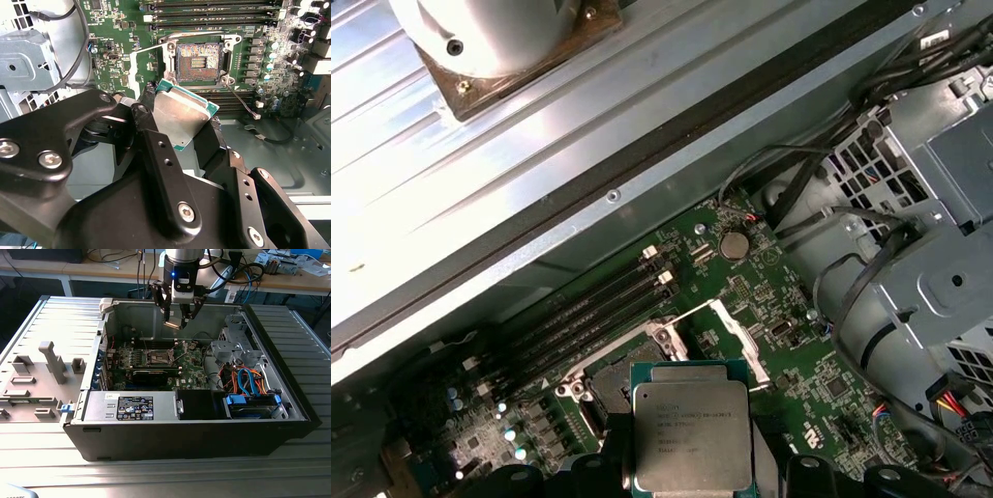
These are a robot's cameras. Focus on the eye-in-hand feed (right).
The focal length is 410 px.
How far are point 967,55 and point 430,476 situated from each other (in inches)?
16.23

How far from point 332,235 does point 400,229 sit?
0.182ft

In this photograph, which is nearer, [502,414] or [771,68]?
[771,68]

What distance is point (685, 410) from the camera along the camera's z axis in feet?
0.48

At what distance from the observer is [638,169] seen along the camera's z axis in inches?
6.07

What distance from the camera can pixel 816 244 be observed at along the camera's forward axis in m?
0.31

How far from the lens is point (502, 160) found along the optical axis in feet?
1.08

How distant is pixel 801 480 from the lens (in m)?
0.10

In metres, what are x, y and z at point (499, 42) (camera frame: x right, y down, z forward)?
(-0.118, -0.154, 0.296)

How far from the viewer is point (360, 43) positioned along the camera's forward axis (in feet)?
1.10

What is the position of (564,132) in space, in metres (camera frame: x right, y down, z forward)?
(-0.079, -0.098, 0.329)

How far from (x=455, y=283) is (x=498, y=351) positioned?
0.16m

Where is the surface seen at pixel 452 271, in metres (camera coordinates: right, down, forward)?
(-0.079, 0.006, 0.153)

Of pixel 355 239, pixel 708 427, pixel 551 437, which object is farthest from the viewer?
pixel 355 239

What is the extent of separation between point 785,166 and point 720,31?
123 millimetres

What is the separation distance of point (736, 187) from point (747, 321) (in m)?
0.10

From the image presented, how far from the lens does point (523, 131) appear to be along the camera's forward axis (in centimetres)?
33.1

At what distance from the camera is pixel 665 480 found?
142mm

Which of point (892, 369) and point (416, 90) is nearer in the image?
point (892, 369)

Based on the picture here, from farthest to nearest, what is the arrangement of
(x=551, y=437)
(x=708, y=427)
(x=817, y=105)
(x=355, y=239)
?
(x=355, y=239), (x=551, y=437), (x=817, y=105), (x=708, y=427)

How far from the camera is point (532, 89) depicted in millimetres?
334

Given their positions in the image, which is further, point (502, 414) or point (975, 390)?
point (502, 414)

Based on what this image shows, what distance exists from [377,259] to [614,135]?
21.4 cm
